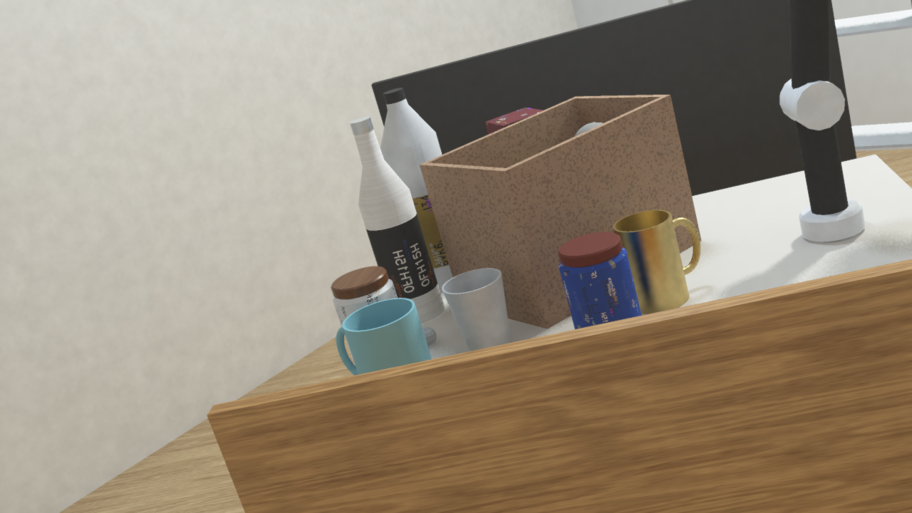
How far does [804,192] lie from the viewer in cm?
159.0

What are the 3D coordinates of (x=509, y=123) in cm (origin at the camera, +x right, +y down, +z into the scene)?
(8.1, -20.2, 160.3)

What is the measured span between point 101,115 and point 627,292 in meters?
2.718

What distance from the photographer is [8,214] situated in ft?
10.823

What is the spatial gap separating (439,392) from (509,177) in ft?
1.422

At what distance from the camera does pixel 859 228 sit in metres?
1.380

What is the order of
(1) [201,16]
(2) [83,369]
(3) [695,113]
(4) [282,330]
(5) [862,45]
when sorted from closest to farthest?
(3) [695,113], (2) [83,369], (1) [201,16], (4) [282,330], (5) [862,45]

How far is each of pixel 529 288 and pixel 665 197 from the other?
0.830ft

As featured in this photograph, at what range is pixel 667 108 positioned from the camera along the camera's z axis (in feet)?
4.768

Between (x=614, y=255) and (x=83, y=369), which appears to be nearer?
(x=614, y=255)

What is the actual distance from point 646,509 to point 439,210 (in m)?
0.622

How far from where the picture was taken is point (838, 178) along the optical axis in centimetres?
137.1

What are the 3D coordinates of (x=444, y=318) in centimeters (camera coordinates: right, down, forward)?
(-1.7, 9.0, 151.1)

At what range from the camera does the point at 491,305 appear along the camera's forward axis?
132.3 cm

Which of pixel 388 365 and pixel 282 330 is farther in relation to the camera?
pixel 282 330

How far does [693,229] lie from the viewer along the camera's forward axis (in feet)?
4.424

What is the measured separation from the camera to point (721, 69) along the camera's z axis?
6.049 ft

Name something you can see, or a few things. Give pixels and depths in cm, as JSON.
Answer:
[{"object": "cup", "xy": [479, 307], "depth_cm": 131.9}, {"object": "mug", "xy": [657, 258], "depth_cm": 130.2}]
